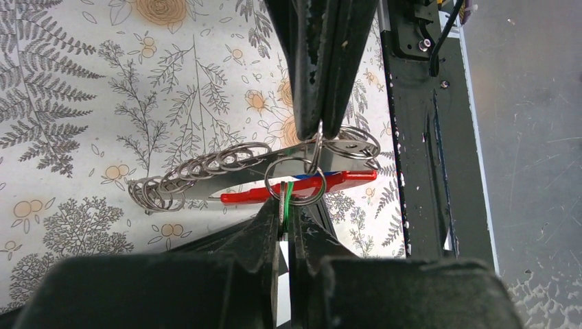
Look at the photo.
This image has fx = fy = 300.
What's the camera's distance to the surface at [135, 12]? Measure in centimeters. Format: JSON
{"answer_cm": 25.1}
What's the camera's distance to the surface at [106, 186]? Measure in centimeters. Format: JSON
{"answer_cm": 22.4}
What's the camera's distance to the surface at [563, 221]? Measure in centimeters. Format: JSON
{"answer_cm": 40.4}
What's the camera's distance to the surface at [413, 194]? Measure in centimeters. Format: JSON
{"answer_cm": 32.4}
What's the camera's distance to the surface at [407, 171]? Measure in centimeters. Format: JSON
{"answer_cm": 32.6}
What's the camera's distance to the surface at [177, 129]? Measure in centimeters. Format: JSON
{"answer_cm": 24.9}
